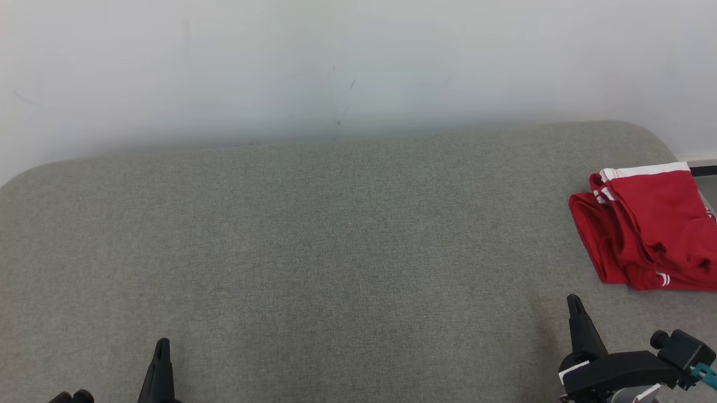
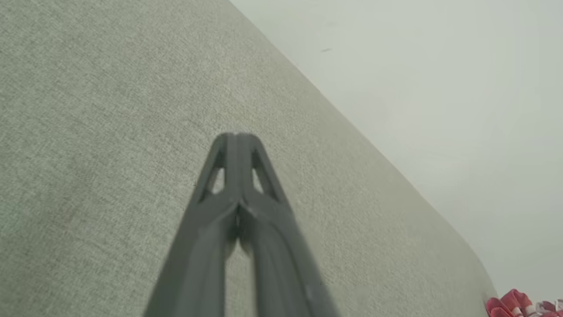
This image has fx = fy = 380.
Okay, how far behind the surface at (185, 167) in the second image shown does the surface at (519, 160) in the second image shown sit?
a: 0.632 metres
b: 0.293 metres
a
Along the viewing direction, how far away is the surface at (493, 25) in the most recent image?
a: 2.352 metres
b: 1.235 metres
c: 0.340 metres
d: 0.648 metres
d
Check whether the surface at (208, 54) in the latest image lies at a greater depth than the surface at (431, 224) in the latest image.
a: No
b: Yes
a
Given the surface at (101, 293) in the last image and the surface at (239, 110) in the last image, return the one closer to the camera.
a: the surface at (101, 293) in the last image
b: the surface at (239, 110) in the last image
a
